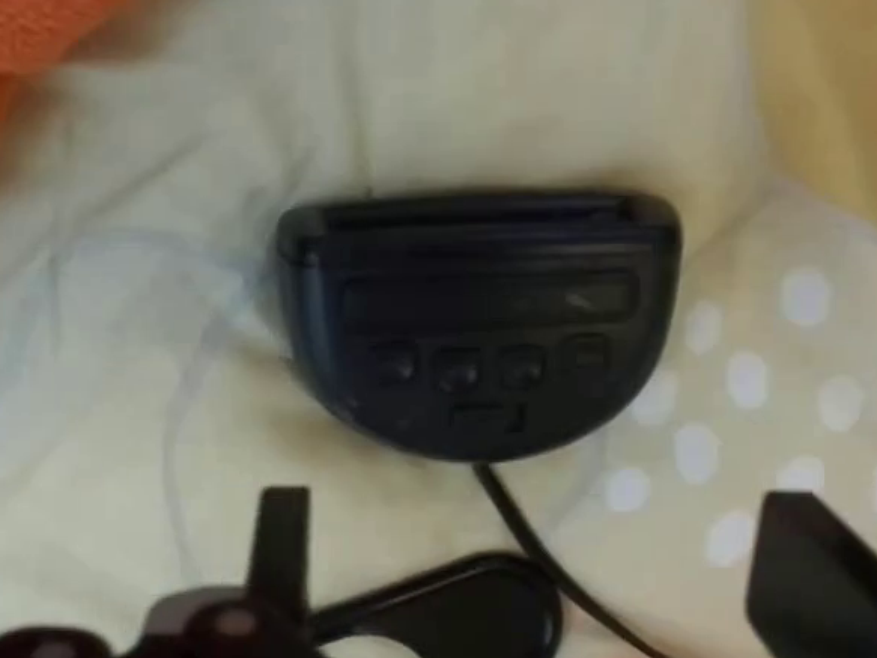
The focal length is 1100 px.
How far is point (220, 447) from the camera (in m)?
0.297
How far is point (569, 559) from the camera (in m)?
0.312
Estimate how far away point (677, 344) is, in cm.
30.0
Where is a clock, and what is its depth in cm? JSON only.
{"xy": [485, 324], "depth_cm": 26.5}
